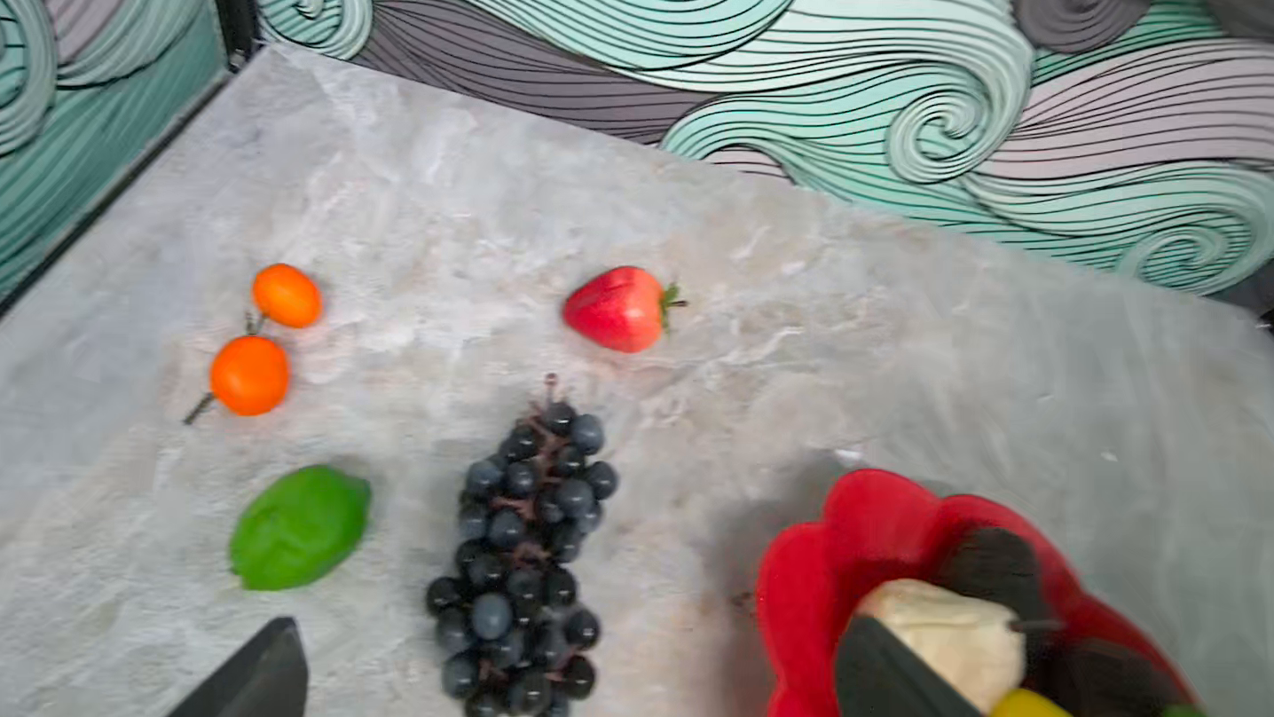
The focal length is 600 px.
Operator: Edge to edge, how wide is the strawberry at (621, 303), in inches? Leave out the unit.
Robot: 2.4
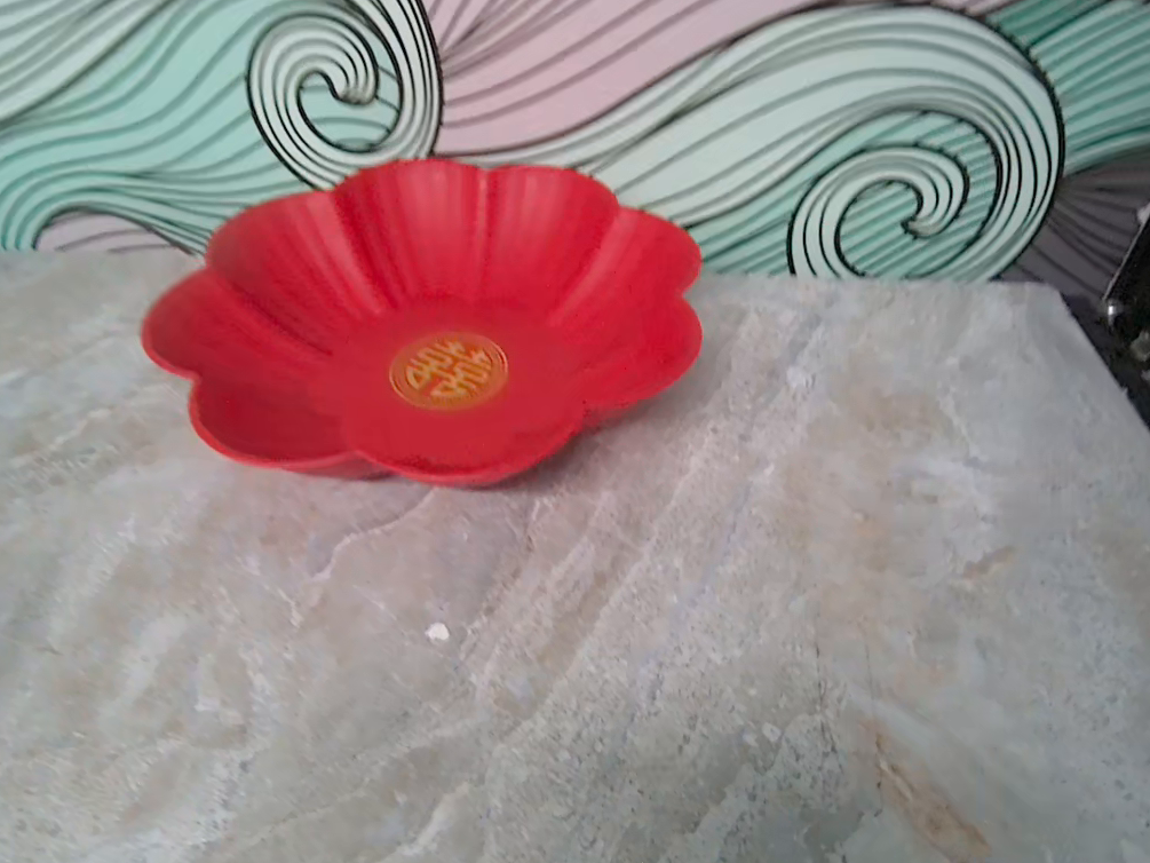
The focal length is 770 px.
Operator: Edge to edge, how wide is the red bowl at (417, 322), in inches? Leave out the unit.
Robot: 9.9
